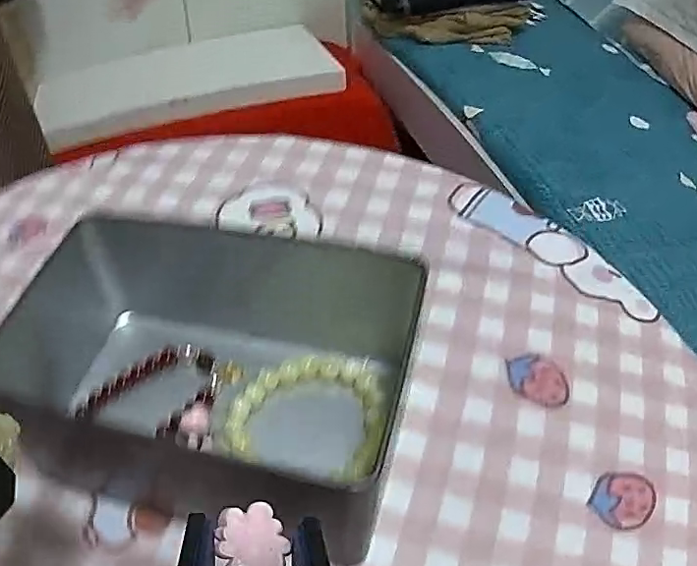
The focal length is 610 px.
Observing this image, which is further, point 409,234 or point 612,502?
point 409,234

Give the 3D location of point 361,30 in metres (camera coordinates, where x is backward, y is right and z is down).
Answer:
(-1.326, 0.046, -0.585)

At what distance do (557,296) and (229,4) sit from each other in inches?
48.35

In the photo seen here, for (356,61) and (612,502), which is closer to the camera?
(612,502)

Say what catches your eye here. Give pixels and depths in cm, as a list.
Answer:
- pink flower charm [251,554]: 11.0 cm

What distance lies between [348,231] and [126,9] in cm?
115.6

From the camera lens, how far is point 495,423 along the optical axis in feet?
0.806

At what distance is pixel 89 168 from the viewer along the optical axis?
1.240 ft

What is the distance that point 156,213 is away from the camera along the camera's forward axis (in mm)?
341

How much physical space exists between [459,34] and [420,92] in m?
0.190

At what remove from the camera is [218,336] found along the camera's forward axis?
0.271m

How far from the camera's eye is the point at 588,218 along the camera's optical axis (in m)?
0.794

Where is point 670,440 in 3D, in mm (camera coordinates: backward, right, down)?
(-239, 147, 63)

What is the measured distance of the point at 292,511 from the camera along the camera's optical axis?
173 millimetres

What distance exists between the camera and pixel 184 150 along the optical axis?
1.268 feet

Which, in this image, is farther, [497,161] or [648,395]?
[497,161]

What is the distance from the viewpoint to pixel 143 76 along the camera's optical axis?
1.180 m

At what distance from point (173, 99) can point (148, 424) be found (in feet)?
3.203
